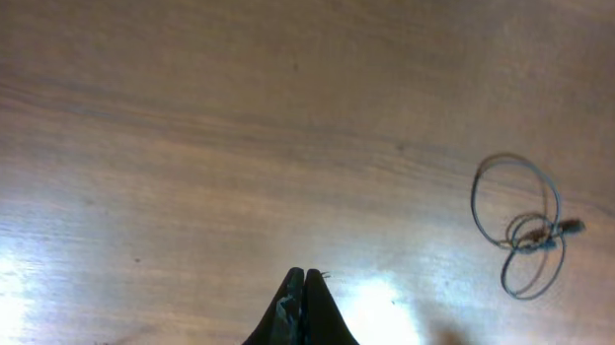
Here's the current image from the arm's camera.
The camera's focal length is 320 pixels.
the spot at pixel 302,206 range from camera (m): 0.413
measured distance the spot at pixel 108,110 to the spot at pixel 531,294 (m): 0.658
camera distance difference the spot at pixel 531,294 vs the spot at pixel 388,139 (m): 0.091
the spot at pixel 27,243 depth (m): 0.363
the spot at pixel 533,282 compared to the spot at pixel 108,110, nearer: spot at pixel 108,110
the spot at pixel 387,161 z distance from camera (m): 0.423
